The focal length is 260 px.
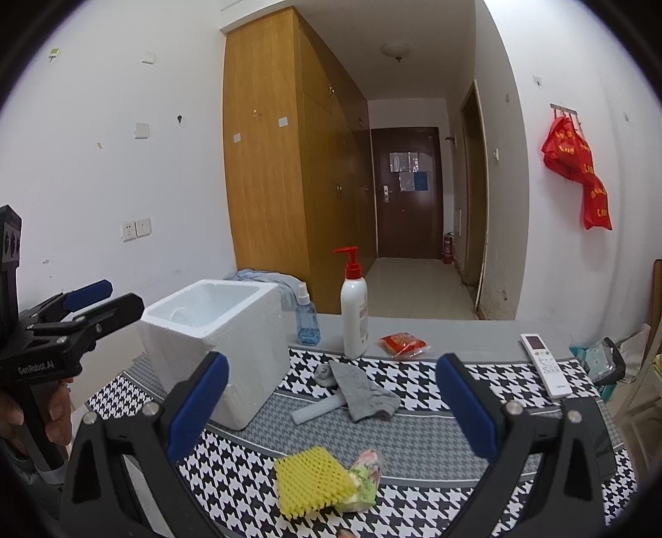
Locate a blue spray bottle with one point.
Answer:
(307, 321)

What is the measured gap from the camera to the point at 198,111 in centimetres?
119.4

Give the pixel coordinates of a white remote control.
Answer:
(546,366)

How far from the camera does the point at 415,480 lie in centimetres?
20.8

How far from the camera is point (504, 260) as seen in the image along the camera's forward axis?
1391mm

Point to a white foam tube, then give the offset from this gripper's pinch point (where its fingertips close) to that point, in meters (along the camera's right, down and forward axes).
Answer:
[317, 410], offset (-0.021, 0.146, 0.198)

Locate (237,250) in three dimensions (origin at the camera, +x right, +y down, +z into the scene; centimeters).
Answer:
(-67.9, -22.2, 173.8)

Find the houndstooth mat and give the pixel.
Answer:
(414, 447)

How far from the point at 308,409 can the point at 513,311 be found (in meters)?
1.393

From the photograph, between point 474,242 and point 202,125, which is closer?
point 202,125

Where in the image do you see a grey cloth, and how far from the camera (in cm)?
[364,389], 35.4 cm

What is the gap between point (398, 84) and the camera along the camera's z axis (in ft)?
8.388

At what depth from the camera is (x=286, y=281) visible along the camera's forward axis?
156.3 cm

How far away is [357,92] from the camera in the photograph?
2.638 m

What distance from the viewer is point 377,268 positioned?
3479 millimetres

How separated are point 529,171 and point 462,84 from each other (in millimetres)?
1747

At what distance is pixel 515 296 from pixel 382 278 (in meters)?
1.968

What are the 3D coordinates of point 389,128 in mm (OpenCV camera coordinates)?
(882, -2316, 3272)

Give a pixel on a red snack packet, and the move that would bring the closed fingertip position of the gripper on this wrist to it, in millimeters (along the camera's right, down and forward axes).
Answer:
[404, 344], offset (131, 77, 311)

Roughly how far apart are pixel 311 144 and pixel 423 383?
5.187 feet

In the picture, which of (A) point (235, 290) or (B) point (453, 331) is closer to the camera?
(A) point (235, 290)

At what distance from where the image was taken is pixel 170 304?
1.170 feet

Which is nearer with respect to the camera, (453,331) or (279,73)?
(453,331)
